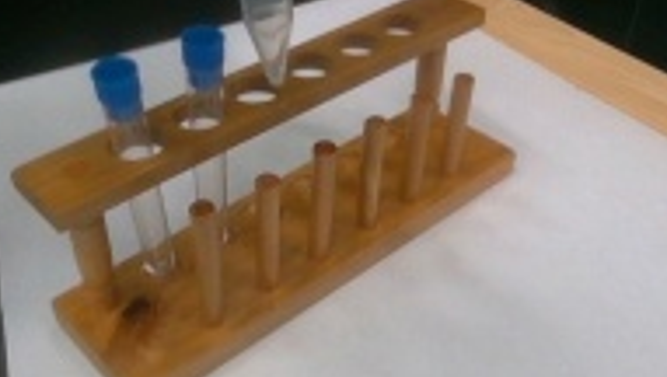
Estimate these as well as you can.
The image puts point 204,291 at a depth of 29.8 cm.
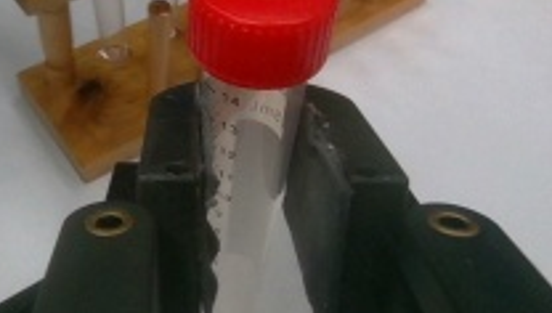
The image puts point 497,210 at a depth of 28.2 cm.
